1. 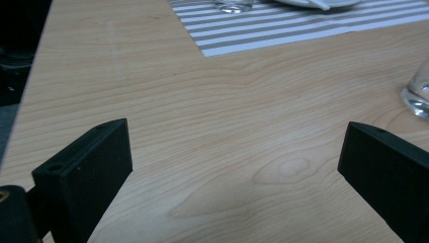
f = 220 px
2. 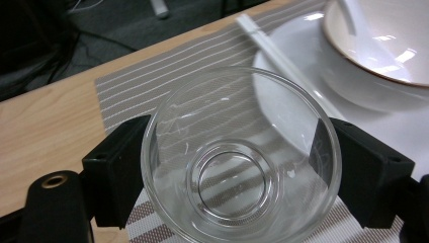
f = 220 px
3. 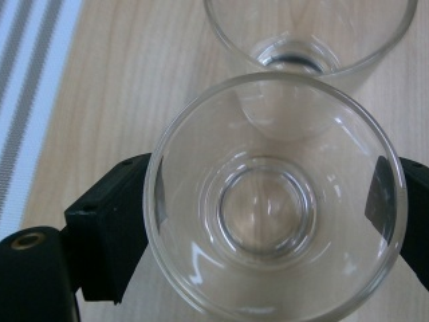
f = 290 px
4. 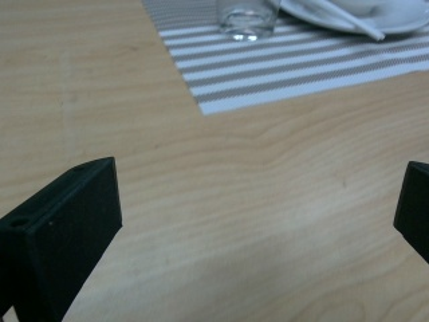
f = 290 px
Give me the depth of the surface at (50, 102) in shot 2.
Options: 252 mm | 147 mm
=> 252 mm
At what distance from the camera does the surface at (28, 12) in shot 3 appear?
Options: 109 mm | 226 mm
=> 226 mm
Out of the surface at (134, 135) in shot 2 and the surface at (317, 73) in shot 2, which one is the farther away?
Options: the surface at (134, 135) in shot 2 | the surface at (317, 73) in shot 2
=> the surface at (317, 73) in shot 2
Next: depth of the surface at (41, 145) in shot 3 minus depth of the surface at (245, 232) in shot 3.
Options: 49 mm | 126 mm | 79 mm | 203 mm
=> 49 mm
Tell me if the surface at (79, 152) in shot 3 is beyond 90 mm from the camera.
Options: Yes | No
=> Yes
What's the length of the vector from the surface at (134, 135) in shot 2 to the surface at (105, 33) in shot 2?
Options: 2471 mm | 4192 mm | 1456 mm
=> 1456 mm
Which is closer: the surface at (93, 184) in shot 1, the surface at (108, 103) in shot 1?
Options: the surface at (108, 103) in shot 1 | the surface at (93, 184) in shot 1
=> the surface at (93, 184) in shot 1
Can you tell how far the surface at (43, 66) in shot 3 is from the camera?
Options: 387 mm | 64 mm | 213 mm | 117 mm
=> 213 mm
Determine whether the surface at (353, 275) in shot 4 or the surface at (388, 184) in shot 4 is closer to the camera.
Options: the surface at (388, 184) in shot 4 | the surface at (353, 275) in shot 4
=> the surface at (353, 275) in shot 4
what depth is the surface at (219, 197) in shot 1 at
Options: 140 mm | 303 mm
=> 140 mm
